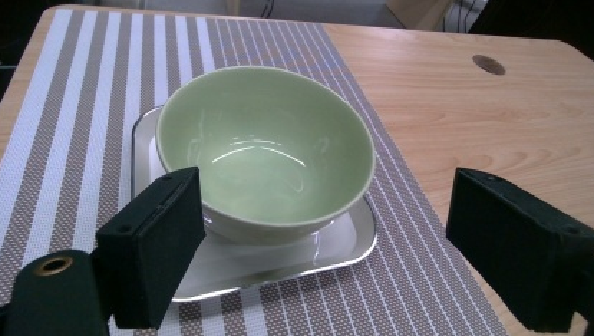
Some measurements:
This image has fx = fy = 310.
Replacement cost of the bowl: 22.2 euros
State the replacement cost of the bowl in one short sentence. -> The bowl's replacement cost is 22.2 euros.
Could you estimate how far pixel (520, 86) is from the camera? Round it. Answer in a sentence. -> It's 0.42 meters away.
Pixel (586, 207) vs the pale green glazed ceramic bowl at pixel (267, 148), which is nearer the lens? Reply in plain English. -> Should be the pale green glazed ceramic bowl at pixel (267, 148).
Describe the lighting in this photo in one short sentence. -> The scene is lit well enough to see clearly, with bright reflections inside the bowl.
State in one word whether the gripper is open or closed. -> Open
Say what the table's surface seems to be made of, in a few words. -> Light wood or wood-look laminate
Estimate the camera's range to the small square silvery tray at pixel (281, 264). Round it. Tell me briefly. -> 0.20 meters or so.
